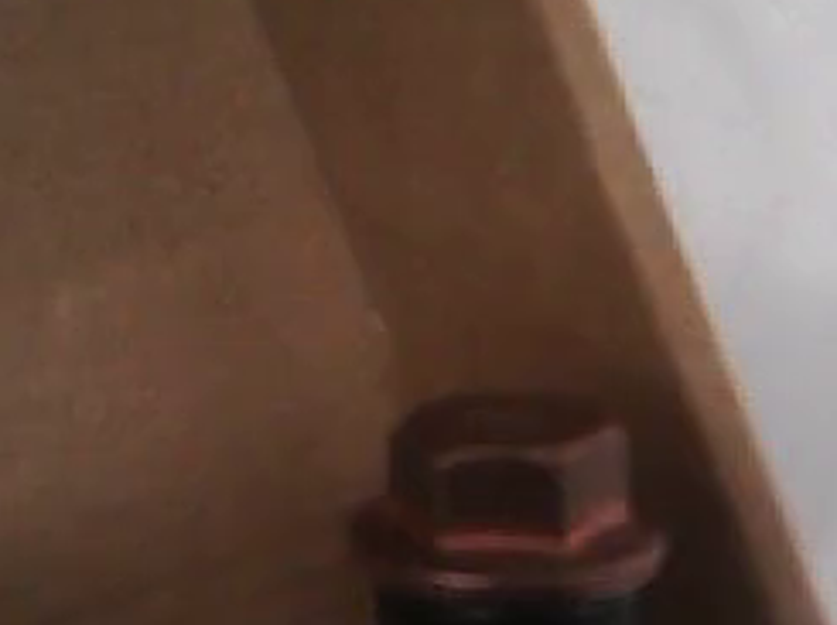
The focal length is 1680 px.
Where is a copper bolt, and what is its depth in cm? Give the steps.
Pixel: (507, 500)
Opposite edges: (384, 495), (630, 495)
Size in the image = 630 - 384 = 246 px
Actual size ≈ 1.6 cm
Distance from the camera = focal length * actual size / size in the image = 1680 * 1.6 / 246 = 10.9 cm
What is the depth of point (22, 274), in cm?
16.8
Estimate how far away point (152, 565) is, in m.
0.167
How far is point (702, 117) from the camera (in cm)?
20.8
